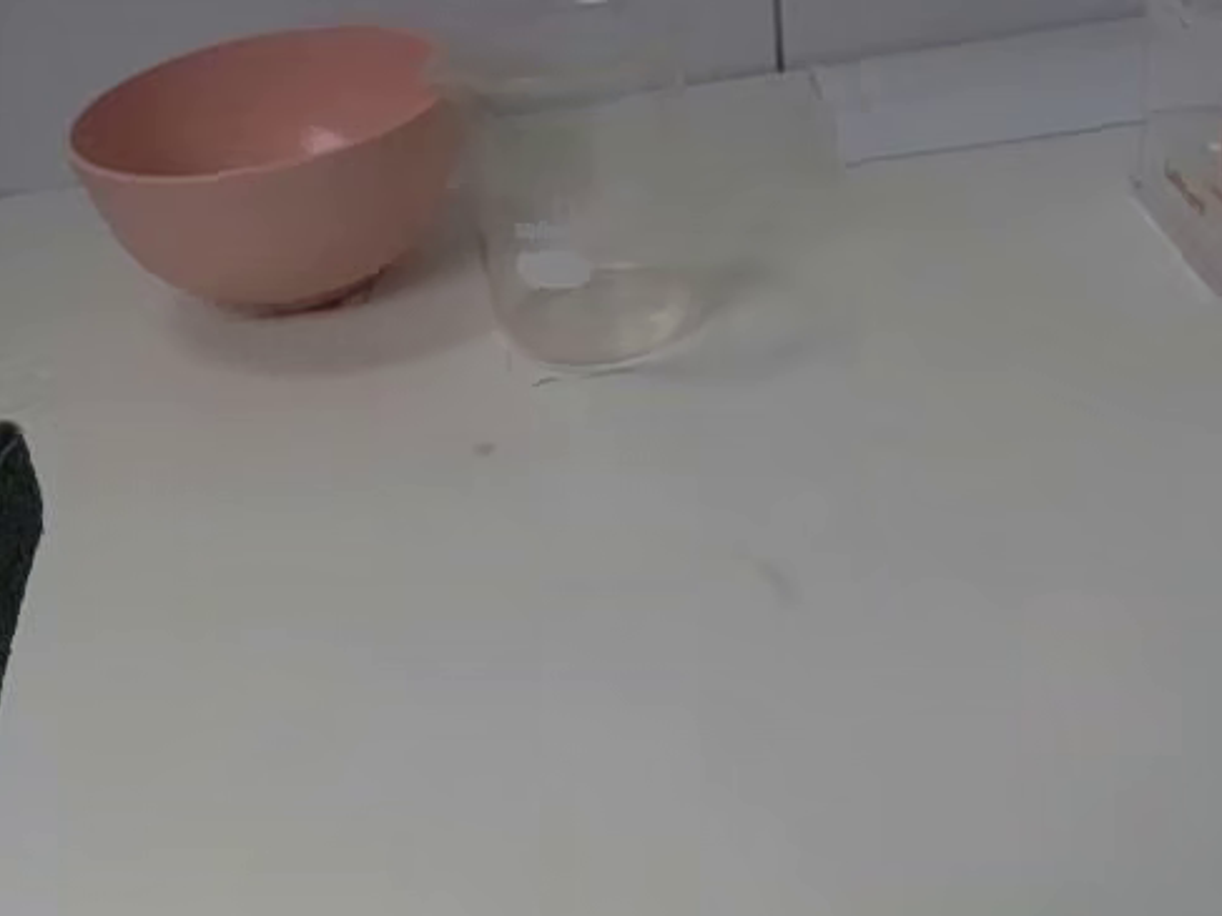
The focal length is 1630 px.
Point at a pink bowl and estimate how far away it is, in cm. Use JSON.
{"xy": [289, 204], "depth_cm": 55.1}
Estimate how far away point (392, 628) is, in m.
0.449
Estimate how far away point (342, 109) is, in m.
0.660
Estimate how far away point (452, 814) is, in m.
0.393
